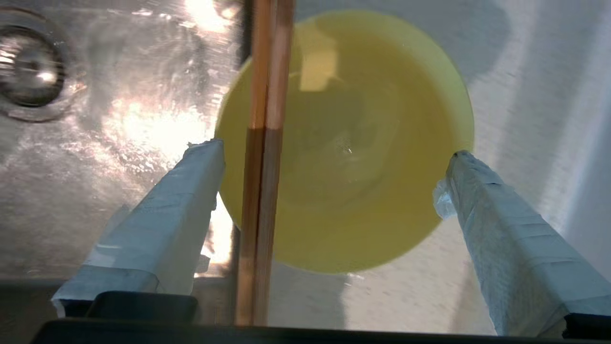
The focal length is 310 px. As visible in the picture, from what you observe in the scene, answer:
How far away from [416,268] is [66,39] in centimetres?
44.5

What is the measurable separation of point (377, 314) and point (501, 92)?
180mm

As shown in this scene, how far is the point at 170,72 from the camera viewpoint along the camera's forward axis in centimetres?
38.2

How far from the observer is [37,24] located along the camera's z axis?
345mm

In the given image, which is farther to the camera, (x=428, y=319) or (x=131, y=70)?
(x=131, y=70)

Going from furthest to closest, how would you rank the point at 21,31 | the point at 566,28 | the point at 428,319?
the point at 21,31
the point at 428,319
the point at 566,28

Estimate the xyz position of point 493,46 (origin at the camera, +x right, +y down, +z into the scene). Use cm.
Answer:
(11.5, -7.8, 18.7)

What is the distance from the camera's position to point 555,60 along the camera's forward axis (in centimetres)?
18.0

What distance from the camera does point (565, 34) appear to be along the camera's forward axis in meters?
0.175

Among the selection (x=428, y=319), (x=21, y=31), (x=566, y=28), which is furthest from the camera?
(x=21, y=31)

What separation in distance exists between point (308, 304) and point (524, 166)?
0.589ft

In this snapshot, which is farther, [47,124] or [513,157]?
[47,124]

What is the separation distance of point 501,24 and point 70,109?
457mm

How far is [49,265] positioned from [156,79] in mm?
295

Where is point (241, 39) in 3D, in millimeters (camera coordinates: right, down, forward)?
(-80, -164, 376)

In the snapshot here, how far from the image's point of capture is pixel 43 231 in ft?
1.368

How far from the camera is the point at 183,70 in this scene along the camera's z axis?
38.2 cm

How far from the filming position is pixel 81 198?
417 millimetres

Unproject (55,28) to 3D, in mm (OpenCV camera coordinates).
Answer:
(-288, -166, 349)

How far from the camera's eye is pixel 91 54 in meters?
0.363

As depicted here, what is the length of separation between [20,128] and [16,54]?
0.287 feet

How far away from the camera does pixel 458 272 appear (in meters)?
0.235

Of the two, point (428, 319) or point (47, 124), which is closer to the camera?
point (428, 319)
